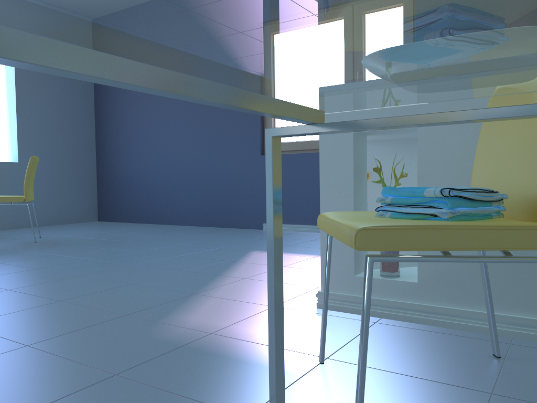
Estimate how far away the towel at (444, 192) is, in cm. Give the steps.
Edge pixels: (381, 192), (505, 194)
Physical size: about 26.0 cm
Apparent size = sqrt((505 - 381)^2 + (194 - 192)^2) = 124 px
Focal length: about 470 px
Distance = focal length * physical size / apparent size = 470 * 26.0 / 124 = 98.5 cm
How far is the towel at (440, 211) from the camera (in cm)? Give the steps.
Edge pixels: (375, 210), (505, 210)
Physical size: about 27.2 cm
Apparent size = 505 - 375 = 130 px
Distance = focal length * physical size / apparent size = 470 * 27.2 / 130 = 98.3 cm
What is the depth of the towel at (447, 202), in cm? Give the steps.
Edge pixels: (376, 202), (503, 202)
Physical size: about 26.6 cm
Apparent size = 503 - 376 = 127 px
Distance = focal length * physical size / apparent size = 470 * 26.6 / 127 = 98.4 cm
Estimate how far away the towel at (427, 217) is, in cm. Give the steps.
Edge pixels: (375, 215), (503, 217)
Physical size: about 27.0 cm
Apparent size = sqrt((503 - 375)^2 + (217 - 215)^2) = 128 px
Distance = focal length * physical size / apparent size = 470 * 27.0 / 128 = 99.1 cm
